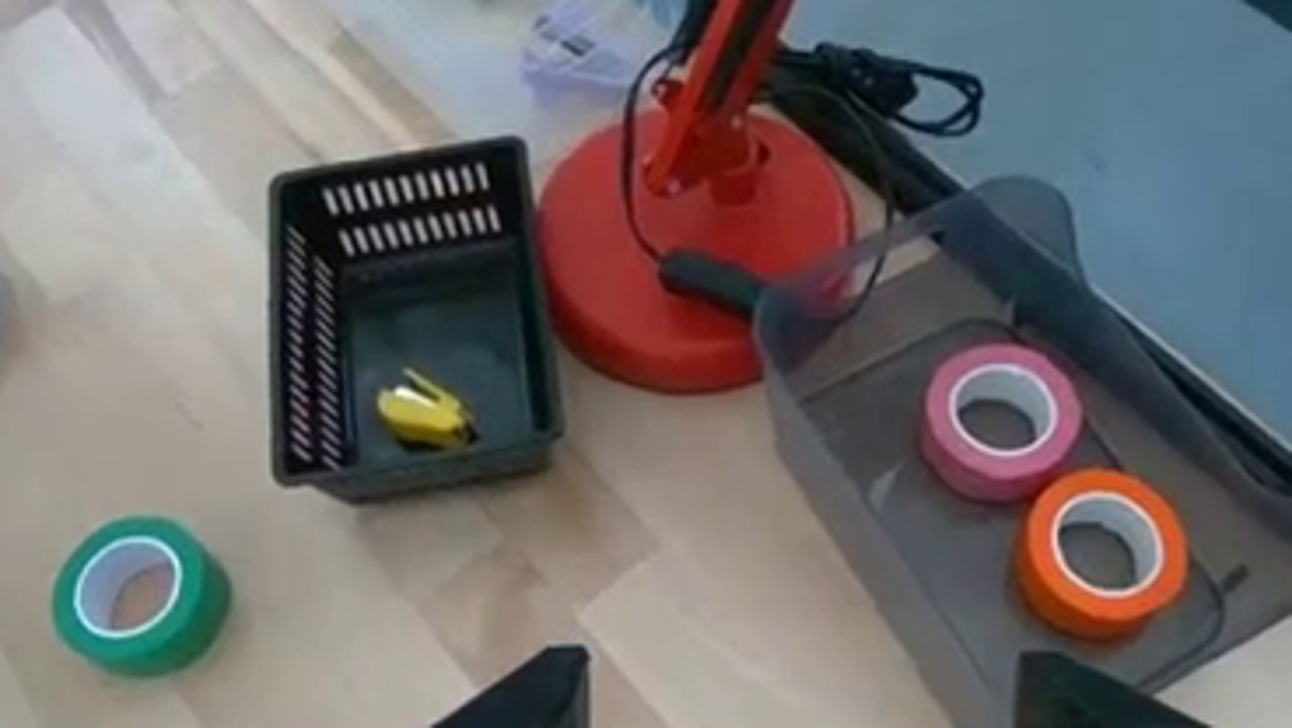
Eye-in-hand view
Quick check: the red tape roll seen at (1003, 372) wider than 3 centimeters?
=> Yes.
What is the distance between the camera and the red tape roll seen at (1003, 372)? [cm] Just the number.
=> 47.1
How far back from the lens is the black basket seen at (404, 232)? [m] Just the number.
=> 0.529
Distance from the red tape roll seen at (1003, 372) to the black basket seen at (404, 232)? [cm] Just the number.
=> 27.9
